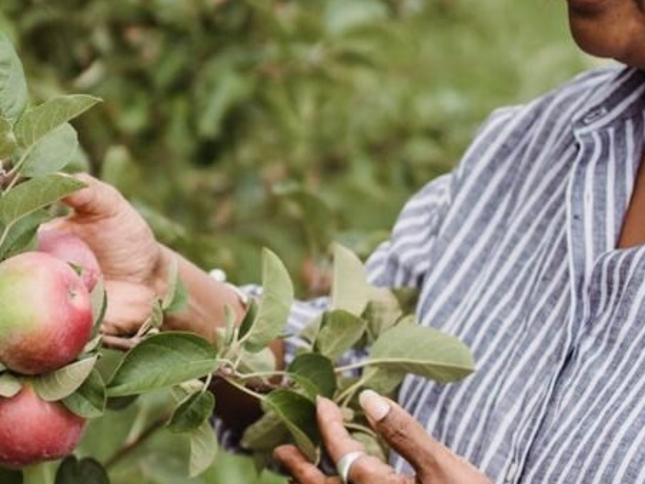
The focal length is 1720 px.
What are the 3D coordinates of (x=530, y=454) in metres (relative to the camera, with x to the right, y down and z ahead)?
(0.19, 0.20, 1.59)

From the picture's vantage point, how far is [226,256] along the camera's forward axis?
6.55 feet

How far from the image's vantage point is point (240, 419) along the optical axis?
1.86 metres

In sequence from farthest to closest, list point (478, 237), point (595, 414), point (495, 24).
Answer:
point (495, 24), point (478, 237), point (595, 414)

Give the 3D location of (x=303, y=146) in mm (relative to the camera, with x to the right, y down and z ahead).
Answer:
(-28, -138, 2482)

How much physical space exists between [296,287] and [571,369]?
76 cm

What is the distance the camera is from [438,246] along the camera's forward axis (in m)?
1.87

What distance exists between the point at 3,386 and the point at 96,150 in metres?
1.06

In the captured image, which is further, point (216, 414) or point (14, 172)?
point (216, 414)

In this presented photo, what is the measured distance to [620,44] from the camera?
1601 millimetres

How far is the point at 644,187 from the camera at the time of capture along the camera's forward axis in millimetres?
1717

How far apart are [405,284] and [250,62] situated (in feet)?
1.66

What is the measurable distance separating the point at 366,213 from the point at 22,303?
6.60ft

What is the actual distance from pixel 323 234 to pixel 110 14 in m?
0.43

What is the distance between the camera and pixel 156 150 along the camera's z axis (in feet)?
7.87

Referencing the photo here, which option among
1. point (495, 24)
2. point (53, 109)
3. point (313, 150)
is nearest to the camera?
point (53, 109)

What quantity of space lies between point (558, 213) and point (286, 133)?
74 centimetres

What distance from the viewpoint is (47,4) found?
2252mm

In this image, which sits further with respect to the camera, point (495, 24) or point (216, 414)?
point (495, 24)

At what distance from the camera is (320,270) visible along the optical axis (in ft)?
7.03

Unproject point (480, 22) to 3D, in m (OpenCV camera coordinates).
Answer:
(0.36, -0.50, 3.91)

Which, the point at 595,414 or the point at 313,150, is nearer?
the point at 595,414

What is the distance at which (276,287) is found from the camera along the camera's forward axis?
59.2 inches
